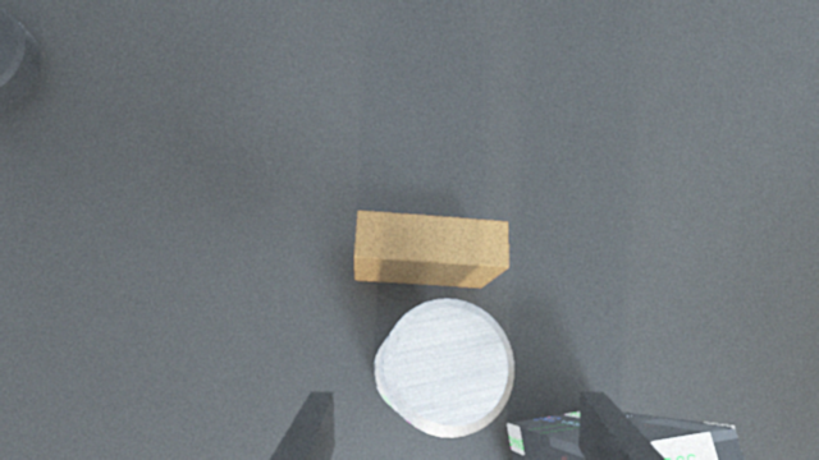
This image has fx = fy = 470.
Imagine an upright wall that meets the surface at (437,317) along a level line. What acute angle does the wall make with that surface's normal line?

0 degrees

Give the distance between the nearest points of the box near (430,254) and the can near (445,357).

31 mm

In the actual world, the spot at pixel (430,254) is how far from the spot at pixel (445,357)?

90 mm

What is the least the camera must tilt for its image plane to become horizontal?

18 degrees

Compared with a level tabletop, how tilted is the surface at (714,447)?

0 degrees

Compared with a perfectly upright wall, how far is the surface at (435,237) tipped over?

90 degrees

